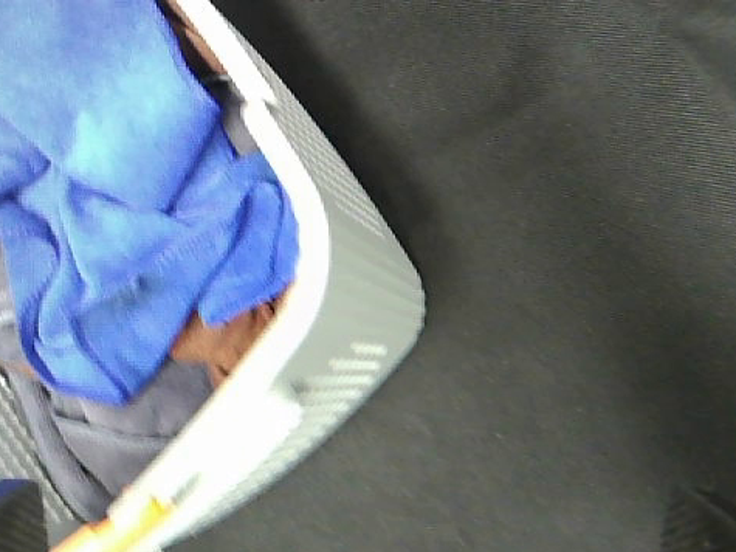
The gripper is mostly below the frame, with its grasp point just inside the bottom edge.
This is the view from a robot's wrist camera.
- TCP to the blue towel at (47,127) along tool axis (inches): 13.7
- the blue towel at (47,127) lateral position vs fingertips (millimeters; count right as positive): -171
